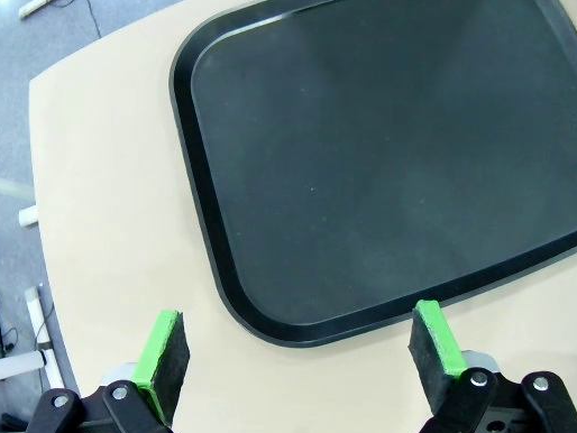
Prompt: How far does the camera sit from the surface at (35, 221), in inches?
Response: ~49.8 in

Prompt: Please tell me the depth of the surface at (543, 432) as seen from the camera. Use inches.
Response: ~2.8 in

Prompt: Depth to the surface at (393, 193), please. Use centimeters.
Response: ~27.8 cm

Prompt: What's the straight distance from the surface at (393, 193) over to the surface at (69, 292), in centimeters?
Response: ~27.4 cm

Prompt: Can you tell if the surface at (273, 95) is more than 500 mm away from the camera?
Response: No

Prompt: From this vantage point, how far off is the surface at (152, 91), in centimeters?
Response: ~31.7 cm

